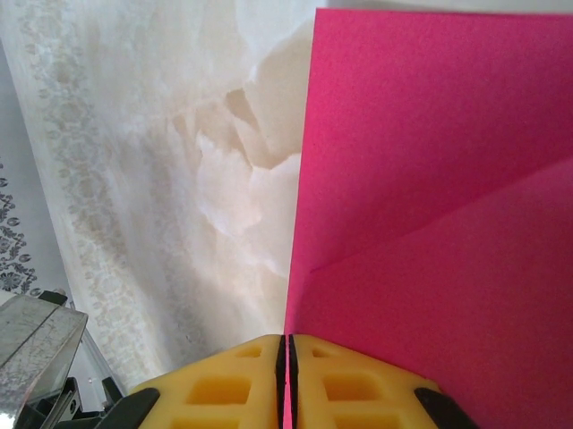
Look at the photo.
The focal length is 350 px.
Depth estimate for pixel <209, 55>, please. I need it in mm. About 97 millimetres from the camera.
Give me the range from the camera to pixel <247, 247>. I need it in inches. I'd say 4.2 inches.
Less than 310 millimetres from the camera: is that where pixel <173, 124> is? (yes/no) Yes.
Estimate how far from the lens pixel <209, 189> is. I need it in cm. Looks like 11.6 centimetres.
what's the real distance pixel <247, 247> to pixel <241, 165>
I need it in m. They're about 0.025 metres apart.
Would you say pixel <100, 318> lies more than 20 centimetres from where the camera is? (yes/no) Yes.
